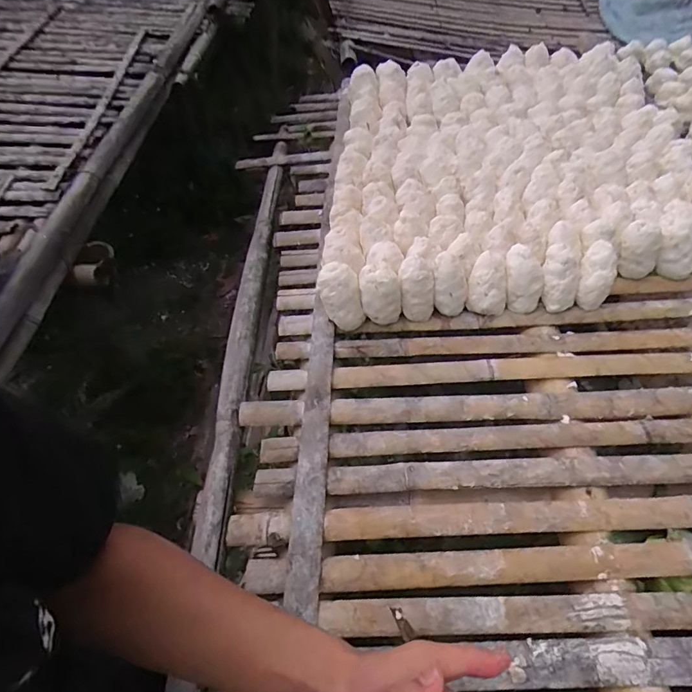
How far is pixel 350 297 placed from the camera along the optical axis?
2.622 feet

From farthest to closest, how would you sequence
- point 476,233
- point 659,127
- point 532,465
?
point 659,127, point 476,233, point 532,465

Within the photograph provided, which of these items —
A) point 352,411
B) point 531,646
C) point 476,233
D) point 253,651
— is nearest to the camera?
point 253,651

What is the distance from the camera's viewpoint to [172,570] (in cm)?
35.6

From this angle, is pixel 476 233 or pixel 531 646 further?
pixel 476 233

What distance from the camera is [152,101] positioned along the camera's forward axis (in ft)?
4.630

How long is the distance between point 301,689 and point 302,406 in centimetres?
45.0

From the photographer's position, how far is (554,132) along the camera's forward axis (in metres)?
1.033

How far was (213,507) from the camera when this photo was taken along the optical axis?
0.662m

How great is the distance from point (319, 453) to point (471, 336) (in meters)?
0.362

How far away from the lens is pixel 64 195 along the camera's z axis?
1058mm

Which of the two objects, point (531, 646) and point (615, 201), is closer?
point (531, 646)

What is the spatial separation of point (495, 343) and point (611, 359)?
0.651 feet

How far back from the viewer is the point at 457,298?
81.9cm

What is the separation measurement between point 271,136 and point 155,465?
977 mm

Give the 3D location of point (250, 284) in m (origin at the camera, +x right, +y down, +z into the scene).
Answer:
(-0.200, -0.129, 0.930)

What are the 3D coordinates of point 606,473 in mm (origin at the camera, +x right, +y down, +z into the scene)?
(391, 190, 651)

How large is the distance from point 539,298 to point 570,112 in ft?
2.032

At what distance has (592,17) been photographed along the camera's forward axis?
1.758 meters

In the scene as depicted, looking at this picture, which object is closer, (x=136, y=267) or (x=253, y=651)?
(x=253, y=651)

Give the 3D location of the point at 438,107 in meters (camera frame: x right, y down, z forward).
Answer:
(0.260, -0.672, 1.221)

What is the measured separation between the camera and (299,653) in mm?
335

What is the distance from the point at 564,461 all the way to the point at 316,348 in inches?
17.87
